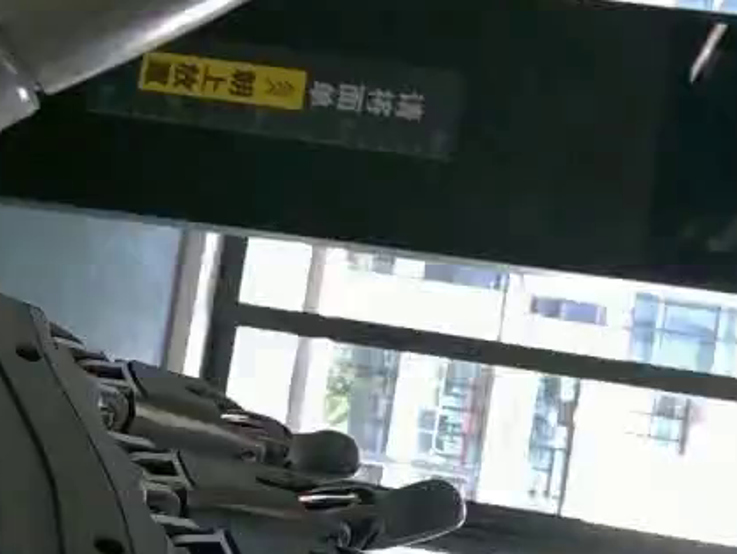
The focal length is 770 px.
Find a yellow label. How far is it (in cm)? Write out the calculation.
Pixel: (182, 74)
Edges: (142, 70), (306, 91)
Span in pixels = √((306 - 142)² + (91 - 70)²) = 165 px
Physical span ≈ 9.6 cm
Distance from the camera = focal length · physical span / span in pixels = 770 · 9.6 / 165 = 44.8 cm
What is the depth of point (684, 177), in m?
0.39
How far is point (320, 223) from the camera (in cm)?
40.5
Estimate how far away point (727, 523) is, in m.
2.83
